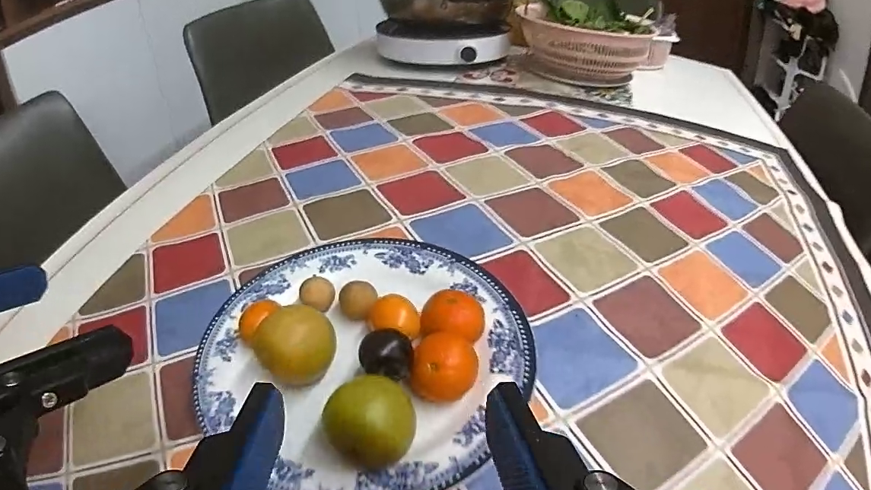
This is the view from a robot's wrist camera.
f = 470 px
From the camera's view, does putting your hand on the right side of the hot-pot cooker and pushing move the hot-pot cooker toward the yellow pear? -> Yes
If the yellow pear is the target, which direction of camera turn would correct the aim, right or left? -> Left
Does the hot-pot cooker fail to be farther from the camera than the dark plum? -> No
